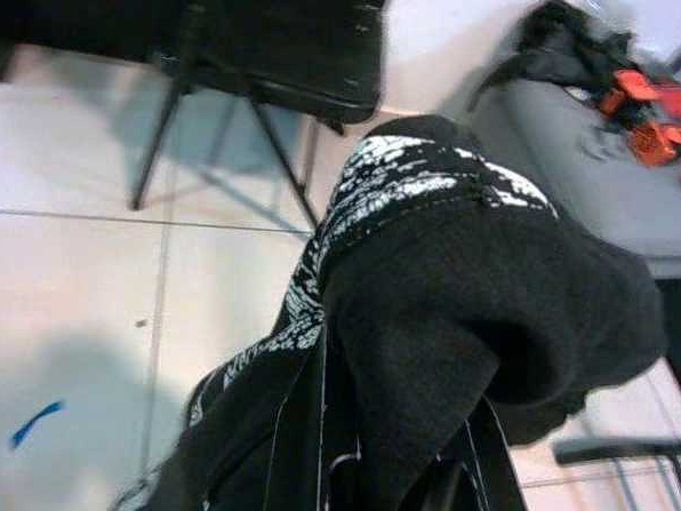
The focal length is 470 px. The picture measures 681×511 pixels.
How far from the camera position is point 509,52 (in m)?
1.102

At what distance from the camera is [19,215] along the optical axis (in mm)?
889

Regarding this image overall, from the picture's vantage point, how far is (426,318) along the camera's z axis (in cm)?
6.4

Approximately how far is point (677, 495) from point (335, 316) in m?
1.207

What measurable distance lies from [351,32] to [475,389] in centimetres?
90.2

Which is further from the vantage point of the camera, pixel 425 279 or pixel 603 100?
pixel 603 100

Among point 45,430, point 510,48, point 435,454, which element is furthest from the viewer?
point 510,48

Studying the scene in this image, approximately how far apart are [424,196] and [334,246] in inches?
0.68

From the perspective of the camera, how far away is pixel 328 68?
804 millimetres

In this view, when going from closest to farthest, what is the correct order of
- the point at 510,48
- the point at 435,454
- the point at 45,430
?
the point at 435,454, the point at 45,430, the point at 510,48

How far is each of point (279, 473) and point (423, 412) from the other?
0.021 m

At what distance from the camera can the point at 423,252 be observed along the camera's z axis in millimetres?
64

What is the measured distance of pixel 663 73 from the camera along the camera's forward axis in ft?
3.674

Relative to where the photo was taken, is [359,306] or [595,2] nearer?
[359,306]

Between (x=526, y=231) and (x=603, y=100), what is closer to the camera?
(x=526, y=231)

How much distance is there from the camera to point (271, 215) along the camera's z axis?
41.84 inches

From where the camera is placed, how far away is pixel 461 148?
3.55 inches

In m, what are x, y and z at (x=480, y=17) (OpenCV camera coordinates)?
(0.309, -0.524, 1.027)

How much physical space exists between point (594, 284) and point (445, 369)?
2.7 centimetres

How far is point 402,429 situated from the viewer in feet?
0.205

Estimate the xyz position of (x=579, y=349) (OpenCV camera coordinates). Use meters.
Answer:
(0.037, 0.015, 0.072)

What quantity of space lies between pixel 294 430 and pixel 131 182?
103.4 cm

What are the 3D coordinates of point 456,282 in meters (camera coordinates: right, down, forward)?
(0.016, 0.004, 0.063)
